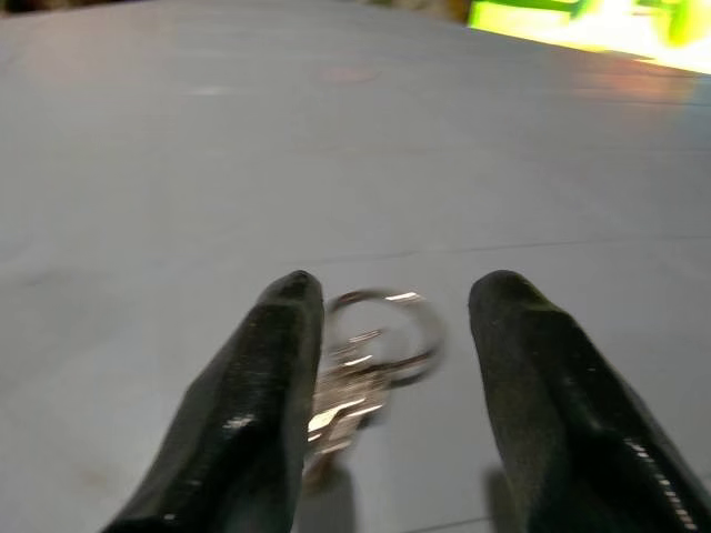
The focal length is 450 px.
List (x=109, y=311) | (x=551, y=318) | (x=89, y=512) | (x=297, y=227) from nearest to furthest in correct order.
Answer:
(x=551, y=318) → (x=89, y=512) → (x=109, y=311) → (x=297, y=227)

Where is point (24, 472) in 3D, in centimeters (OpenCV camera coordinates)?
(-7.4, 4.8, 10.2)

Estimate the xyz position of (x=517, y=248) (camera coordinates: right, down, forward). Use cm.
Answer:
(6.6, -0.5, 18.2)

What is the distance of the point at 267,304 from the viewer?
0.084 meters

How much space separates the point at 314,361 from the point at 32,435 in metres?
0.072

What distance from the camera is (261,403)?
2.42 inches

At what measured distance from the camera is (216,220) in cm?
18.2

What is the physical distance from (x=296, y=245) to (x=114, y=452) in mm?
90

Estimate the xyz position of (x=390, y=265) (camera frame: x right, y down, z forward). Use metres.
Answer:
(0.013, 0.002, 0.166)

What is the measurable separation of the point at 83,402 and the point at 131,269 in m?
0.052

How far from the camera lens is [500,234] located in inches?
7.39

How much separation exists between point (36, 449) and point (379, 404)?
8.3 cm

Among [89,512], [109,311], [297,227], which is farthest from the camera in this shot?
[297,227]

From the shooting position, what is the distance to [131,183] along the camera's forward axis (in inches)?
7.87

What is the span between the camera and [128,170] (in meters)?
0.209

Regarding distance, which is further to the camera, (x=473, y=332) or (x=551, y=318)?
(x=473, y=332)

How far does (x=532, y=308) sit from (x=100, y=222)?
165 millimetres

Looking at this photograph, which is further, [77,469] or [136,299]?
[136,299]

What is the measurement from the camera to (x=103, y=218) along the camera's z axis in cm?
17.8

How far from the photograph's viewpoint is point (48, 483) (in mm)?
100

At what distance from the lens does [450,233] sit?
18.5 centimetres

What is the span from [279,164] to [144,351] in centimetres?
12.0

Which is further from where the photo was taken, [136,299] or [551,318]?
[136,299]
